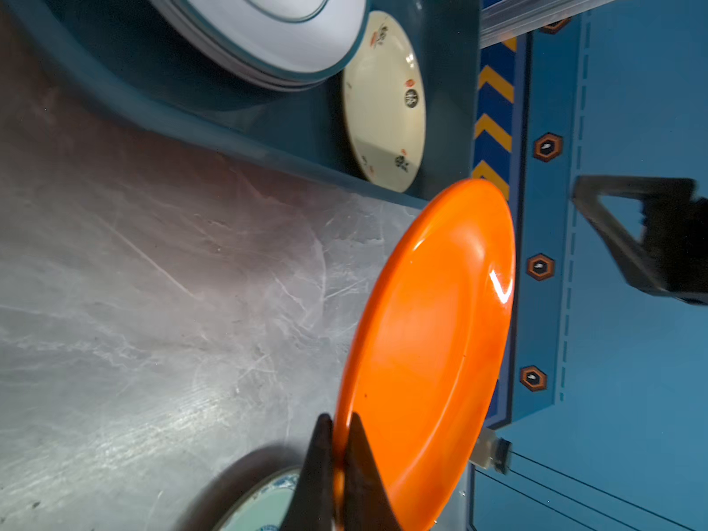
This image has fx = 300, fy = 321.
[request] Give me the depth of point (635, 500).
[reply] around 507 mm
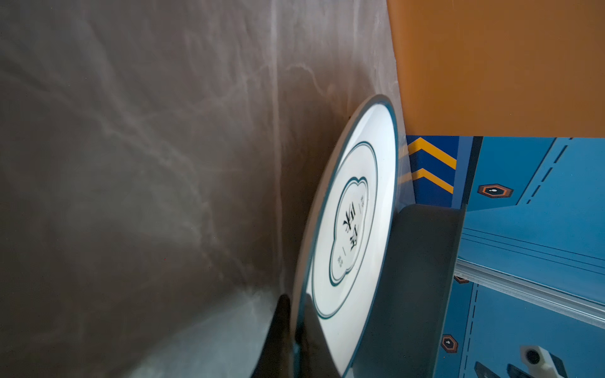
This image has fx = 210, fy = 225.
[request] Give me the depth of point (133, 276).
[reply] around 62 mm
